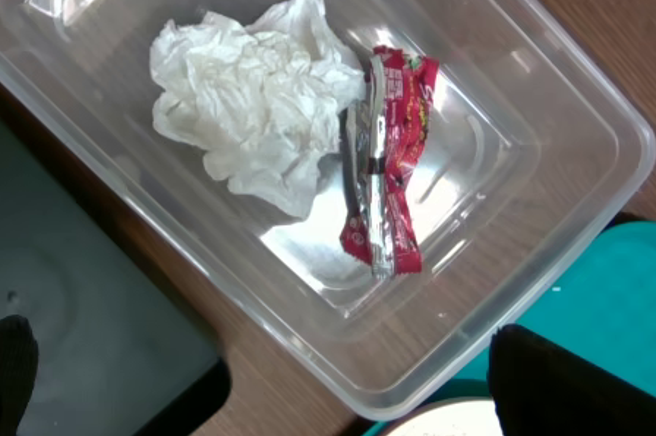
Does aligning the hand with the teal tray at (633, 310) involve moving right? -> yes
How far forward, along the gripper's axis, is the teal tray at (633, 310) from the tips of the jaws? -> 180 millimetres
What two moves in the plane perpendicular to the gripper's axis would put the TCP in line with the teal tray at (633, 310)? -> 253 millimetres to the right, 155 millimetres down
